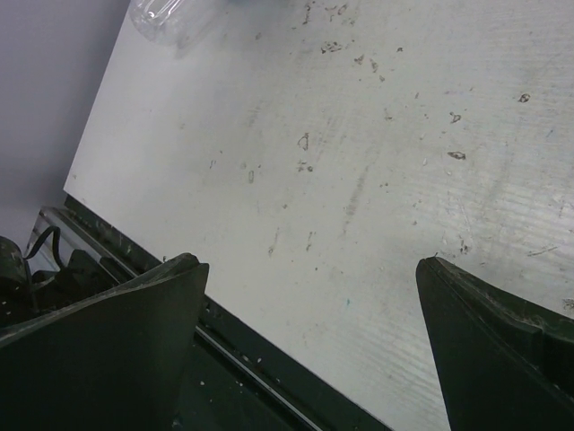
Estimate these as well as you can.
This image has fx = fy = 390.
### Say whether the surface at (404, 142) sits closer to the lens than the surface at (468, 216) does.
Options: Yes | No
No

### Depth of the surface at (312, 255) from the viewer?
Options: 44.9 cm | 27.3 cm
27.3 cm

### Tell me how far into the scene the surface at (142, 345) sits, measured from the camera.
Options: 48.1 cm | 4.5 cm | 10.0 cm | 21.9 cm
10.0 cm

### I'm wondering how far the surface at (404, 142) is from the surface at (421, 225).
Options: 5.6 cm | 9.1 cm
5.6 cm

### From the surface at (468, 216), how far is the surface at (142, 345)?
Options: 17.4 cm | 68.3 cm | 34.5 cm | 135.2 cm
17.4 cm

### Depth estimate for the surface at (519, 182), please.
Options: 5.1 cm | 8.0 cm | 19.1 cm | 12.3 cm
19.1 cm

